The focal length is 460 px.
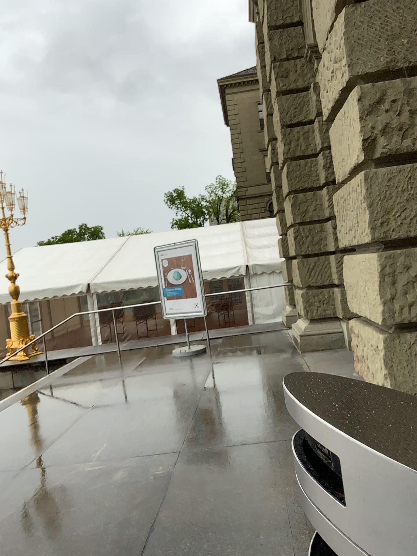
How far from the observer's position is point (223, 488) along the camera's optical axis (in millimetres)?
3094

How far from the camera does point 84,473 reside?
3.66 m

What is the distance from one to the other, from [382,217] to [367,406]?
2.31 metres

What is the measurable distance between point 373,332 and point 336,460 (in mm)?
2301

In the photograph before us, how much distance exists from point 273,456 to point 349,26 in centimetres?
298

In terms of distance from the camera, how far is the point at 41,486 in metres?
3.55

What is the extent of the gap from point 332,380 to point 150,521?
2425 mm

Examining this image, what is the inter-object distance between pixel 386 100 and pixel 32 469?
3.91 metres

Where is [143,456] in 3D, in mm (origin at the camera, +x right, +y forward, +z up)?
(-547, 3850, -1489)

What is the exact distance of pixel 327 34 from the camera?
129 inches

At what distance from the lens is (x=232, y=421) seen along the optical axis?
435 cm

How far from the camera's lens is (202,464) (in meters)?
3.52

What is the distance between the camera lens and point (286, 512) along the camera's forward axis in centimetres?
270

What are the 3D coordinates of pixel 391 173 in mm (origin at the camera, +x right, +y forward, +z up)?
(1082, 2768, 611)

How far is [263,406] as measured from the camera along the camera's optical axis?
4648 millimetres

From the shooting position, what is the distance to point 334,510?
60 cm

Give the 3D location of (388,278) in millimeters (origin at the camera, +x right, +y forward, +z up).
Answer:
(1059, 2742, -10)
